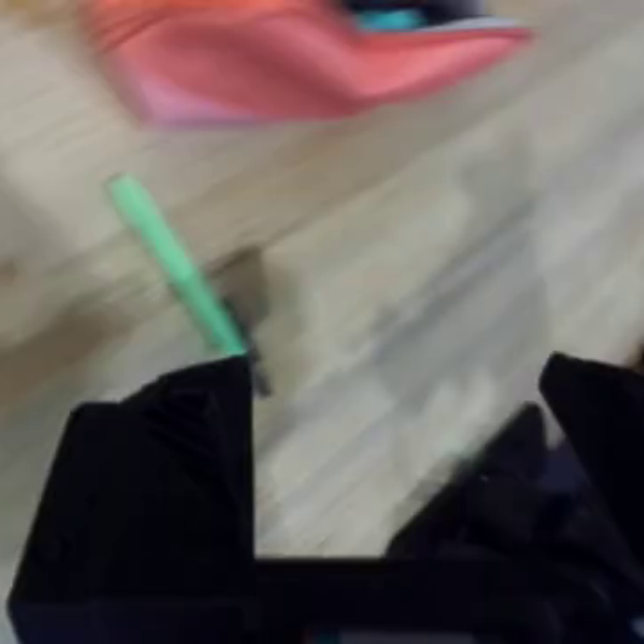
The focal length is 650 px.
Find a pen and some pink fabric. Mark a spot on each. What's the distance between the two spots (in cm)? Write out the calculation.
Pen: pixel (172, 256), depth ≈ 31.8 cm
Pink fabric: pixel (274, 52), depth ≈ 26.1 cm
Gap in the image plane ≈ 8.9 cm
Depth gap = 31.8 − 26.1 = 5.7 cm
Straight-line distance = √(gap in the image plane² + depth gap²) = √(8.9² + 5.7²) = 10.6 cm
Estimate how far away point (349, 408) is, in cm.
42.5
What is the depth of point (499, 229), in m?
0.501
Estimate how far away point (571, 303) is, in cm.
58.9
